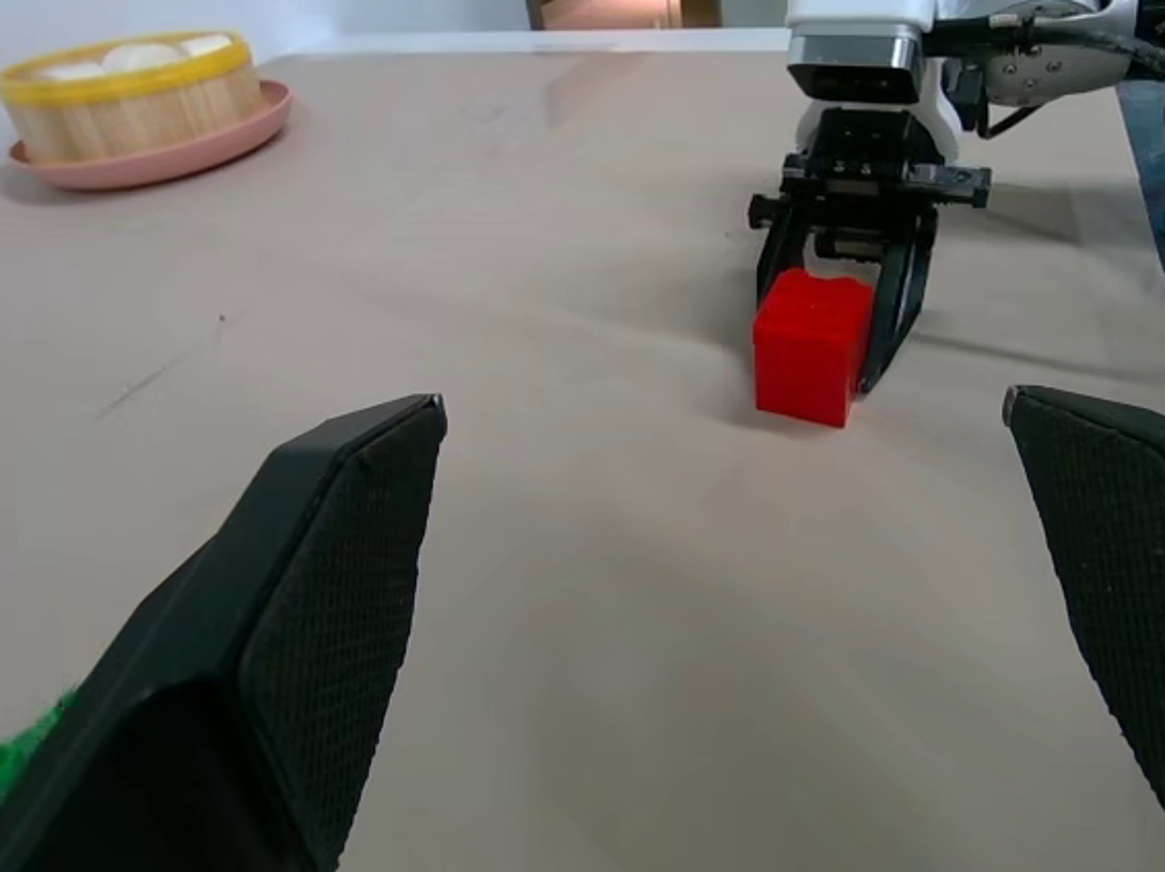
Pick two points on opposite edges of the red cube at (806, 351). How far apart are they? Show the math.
True span ~ 4.7 cm
Endpoints: (794, 418), (820, 278)
Apparent span = sqrt((820 - 794)**2 + (418 - 278)**2) = 142 px
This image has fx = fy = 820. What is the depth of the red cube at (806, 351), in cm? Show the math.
Depth = focal length * true span / apparent span = 820 * 4.7 / 142 = 27.1 cm
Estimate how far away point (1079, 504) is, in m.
0.086
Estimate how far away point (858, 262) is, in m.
0.325
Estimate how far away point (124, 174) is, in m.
0.509
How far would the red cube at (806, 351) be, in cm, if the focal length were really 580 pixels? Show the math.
Depth = focal length * true span / apparent span = 580 * 4.7 / 142 = 19.2 cm
